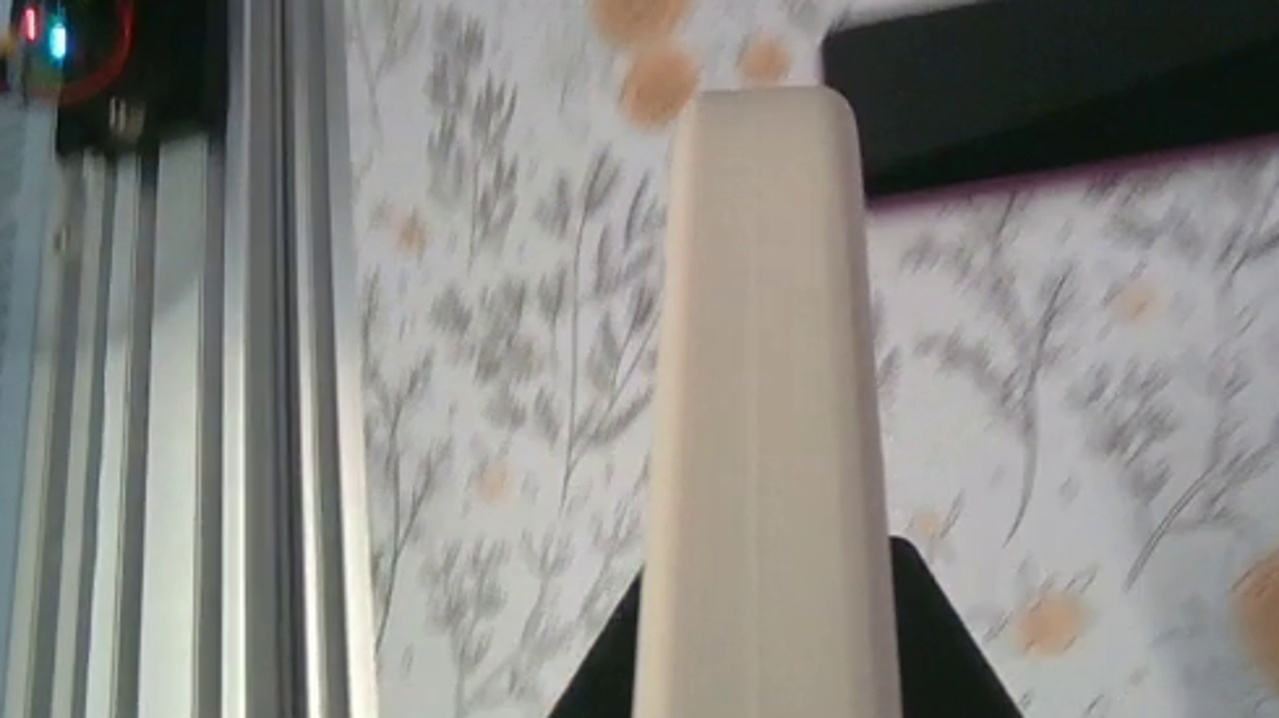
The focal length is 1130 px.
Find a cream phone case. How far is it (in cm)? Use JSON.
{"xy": [768, 706], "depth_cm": 4.9}
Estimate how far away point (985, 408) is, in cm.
32.4
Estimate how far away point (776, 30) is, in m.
0.391
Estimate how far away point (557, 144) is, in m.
0.395
